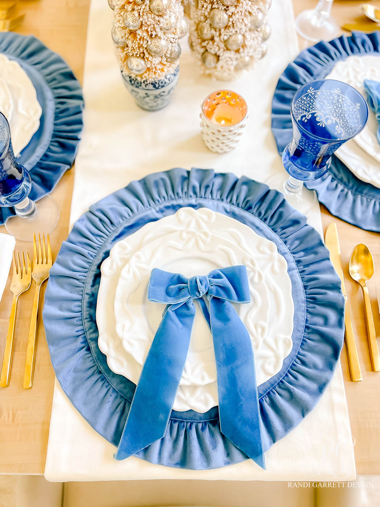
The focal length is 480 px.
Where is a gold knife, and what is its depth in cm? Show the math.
Pixel: (347, 318)
Edge pixels: (331, 223), (358, 380)
Span in the image = sqrt((358 - 331)^2 + (380 - 223)^2) = 159 px
Physical span: about 22.8 cm
Distance from the camera = focal length * physical span / span in the image = 480 * 22.8 / 159 = 68.8 cm
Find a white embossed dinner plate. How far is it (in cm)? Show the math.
Pixel: (228, 231)
Edge pixels: (98, 297), (292, 300)
Span in the image = sqrt((292 - 98)^2 + (300 - 297)^2) = 194 px
Physical span: about 26.9 cm
Distance from the camera = focal length * physical span / span in the image = 480 * 26.9 / 194 = 66.6 cm
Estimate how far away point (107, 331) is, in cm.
65.1
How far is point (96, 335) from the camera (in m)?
0.669
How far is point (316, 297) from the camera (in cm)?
69.1
